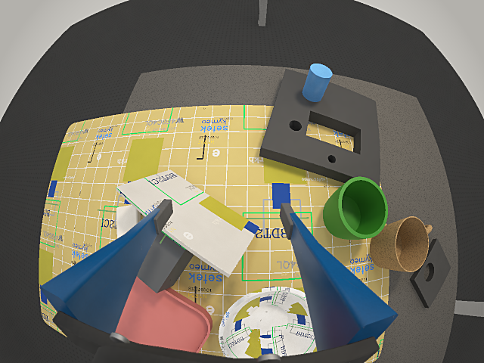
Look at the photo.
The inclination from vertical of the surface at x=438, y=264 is 90 deg.
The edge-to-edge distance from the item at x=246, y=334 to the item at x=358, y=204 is 8 cm.
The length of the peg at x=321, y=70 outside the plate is 5 cm.
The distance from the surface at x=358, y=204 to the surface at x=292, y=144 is 13 cm.
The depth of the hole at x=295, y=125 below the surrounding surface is 2 cm.
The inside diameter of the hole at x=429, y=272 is 3 cm.
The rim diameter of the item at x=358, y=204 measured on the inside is 7 cm.
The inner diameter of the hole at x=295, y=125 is 2 cm.
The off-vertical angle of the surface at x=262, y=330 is 90 deg.
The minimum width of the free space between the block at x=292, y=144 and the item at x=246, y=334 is 16 cm.
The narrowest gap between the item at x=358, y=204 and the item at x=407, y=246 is 2 cm.
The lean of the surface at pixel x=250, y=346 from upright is 37 deg.
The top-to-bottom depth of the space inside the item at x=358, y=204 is 6 cm.
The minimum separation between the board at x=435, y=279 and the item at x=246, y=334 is 19 cm.
